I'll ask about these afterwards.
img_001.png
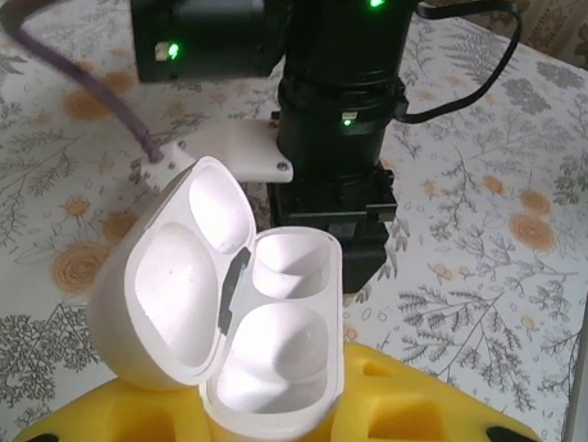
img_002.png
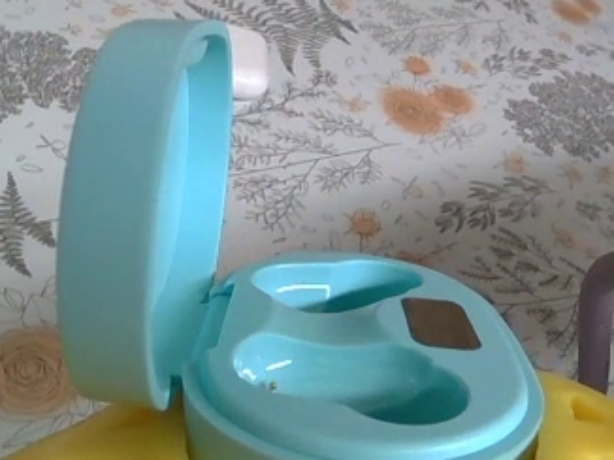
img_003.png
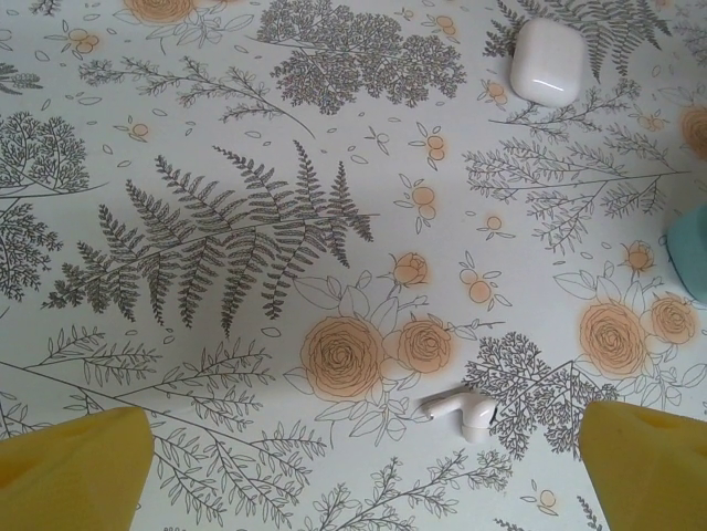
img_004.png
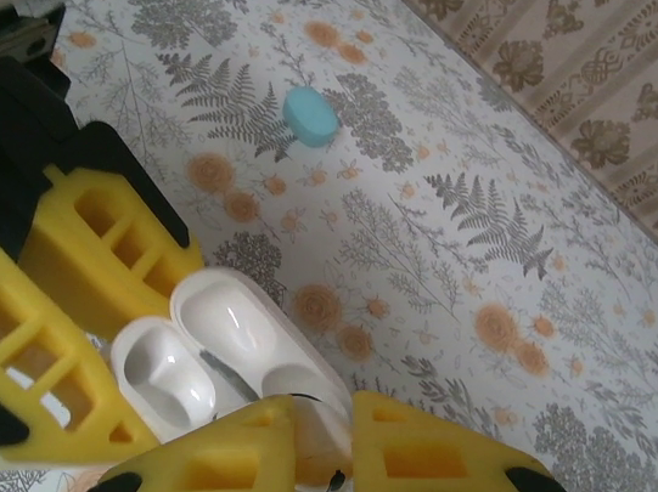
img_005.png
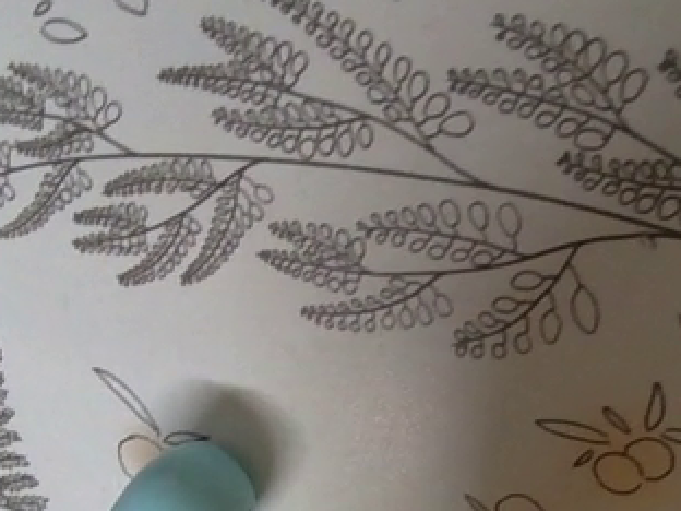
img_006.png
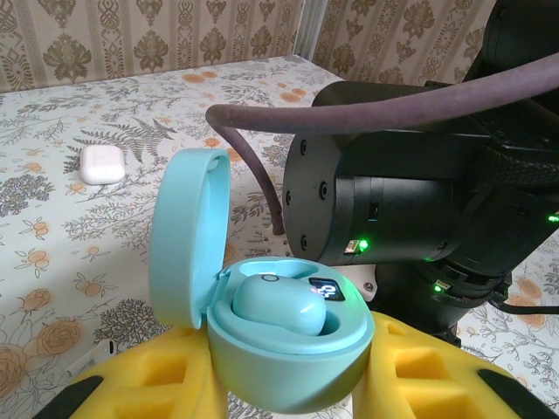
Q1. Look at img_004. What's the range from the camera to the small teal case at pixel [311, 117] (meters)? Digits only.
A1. 0.441

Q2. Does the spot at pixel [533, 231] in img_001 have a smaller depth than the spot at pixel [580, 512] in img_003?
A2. no

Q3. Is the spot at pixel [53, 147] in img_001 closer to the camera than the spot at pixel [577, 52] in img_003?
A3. no

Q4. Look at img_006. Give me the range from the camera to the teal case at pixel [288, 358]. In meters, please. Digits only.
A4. 0.063

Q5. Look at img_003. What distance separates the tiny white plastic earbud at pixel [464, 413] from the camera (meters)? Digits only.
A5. 0.200

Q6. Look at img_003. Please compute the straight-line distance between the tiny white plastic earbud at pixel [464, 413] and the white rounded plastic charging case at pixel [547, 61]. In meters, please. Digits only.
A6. 0.214

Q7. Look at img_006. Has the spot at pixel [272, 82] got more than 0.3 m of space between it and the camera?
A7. yes

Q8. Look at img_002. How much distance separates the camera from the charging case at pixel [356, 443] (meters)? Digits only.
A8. 0.066

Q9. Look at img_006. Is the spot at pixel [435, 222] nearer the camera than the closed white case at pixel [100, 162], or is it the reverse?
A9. spot at pixel [435, 222]

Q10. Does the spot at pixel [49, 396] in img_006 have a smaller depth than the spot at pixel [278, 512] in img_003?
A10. no

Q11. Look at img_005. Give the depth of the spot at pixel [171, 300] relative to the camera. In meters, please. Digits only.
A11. 0.107

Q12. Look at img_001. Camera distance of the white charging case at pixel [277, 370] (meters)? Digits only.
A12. 0.081

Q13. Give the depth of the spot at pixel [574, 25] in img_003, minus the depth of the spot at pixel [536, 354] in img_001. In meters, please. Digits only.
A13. -0.055

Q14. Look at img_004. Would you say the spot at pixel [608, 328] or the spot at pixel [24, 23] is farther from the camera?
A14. spot at pixel [608, 328]

